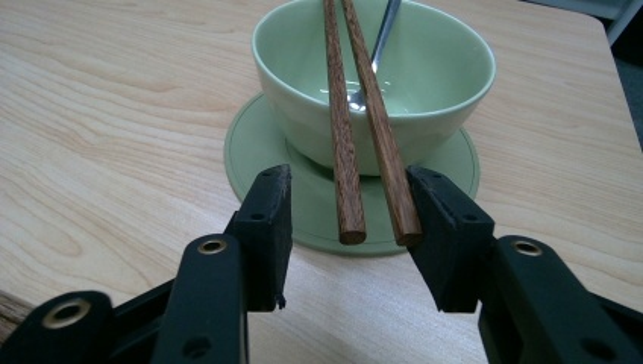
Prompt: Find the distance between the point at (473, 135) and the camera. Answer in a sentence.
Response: The camera depth at the point at (473, 135) is 0.230 metres.

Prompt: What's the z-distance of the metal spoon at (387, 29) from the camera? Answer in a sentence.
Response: The distance from the camera to the metal spoon at (387, 29) comes out to 0.200 metres.

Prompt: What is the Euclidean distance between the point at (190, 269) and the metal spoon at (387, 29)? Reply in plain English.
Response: Straight-line distance, the point at (190, 269) to the metal spoon at (387, 29): 0.187 metres.

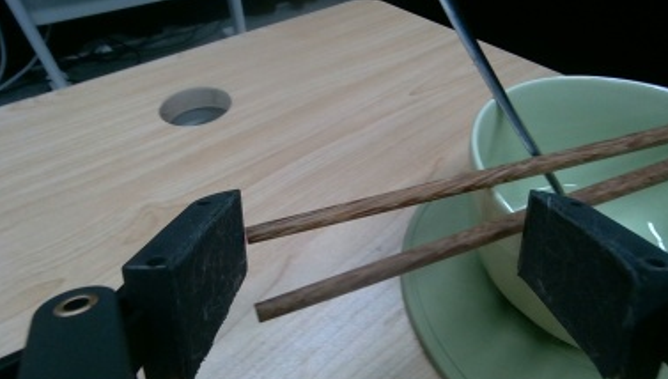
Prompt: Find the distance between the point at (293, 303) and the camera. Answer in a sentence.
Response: The camera depth at the point at (293, 303) is 0.086 metres.

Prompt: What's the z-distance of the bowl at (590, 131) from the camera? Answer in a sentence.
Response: The distance from the camera to the bowl at (590, 131) comes out to 0.177 metres.

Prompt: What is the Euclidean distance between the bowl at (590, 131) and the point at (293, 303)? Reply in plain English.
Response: Straight-line distance, the bowl at (590, 131) to the point at (293, 303): 0.168 metres.

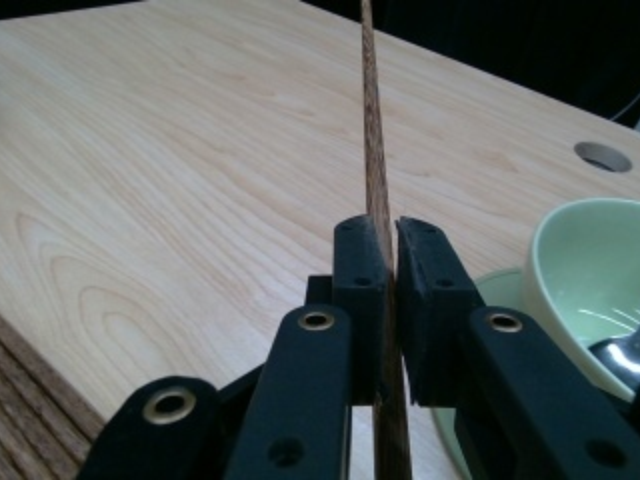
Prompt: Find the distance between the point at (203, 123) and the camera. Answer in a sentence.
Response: The camera depth at the point at (203, 123) is 0.350 metres.

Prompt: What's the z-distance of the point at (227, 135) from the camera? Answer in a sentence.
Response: The distance from the camera to the point at (227, 135) comes out to 0.339 metres.

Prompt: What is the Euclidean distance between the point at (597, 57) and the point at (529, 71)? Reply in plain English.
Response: Straight-line distance, the point at (597, 57) to the point at (529, 71): 0.252 metres.

